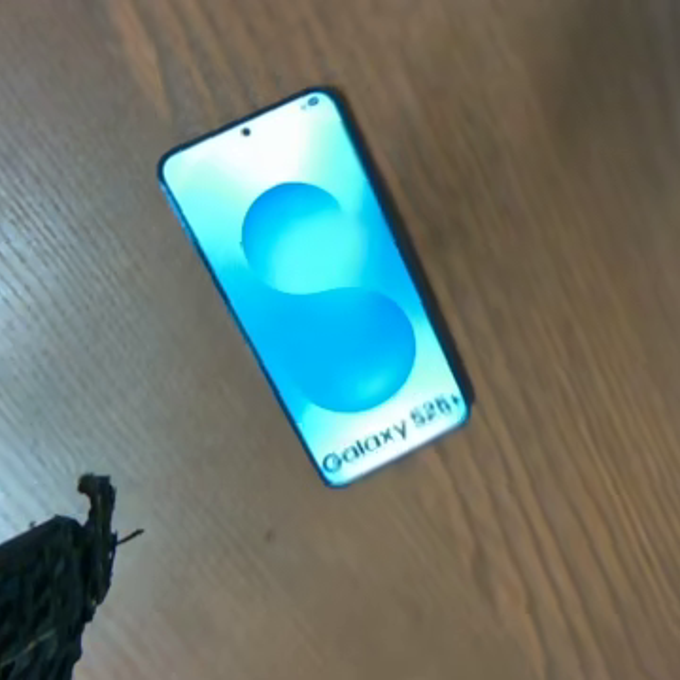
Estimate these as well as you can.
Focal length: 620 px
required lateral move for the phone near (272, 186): Left
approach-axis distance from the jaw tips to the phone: 17.6 centimeters
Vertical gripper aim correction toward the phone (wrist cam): Up
